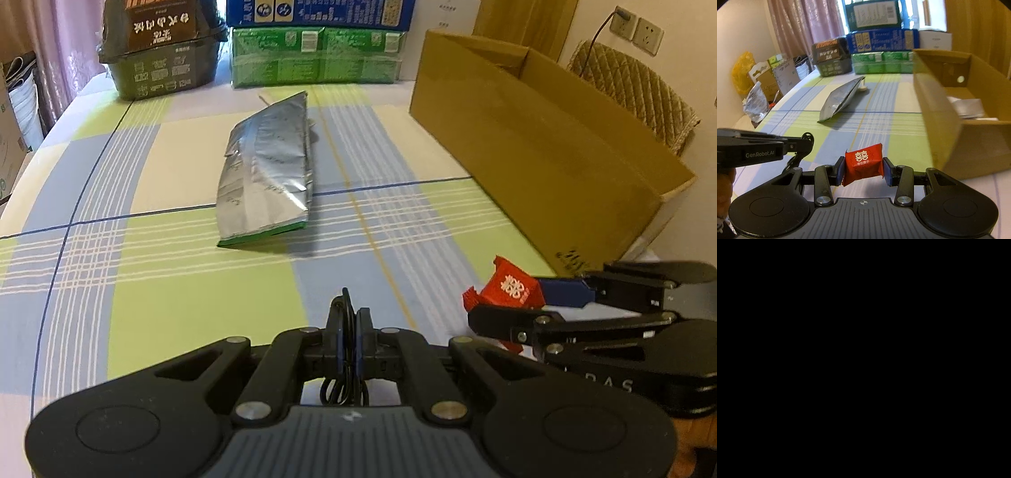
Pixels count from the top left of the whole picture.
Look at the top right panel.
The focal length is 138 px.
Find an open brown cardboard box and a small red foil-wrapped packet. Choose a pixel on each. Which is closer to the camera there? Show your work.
Open brown cardboard box: at (937, 110), depth ≈ 18.1 cm
Small red foil-wrapped packet: at (863, 164), depth ≈ 12.8 cm
Depths: 12.8 < 18.1
Closer: small red foil-wrapped packet
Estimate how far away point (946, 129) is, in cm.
15.1
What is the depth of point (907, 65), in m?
0.476
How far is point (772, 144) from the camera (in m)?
0.105
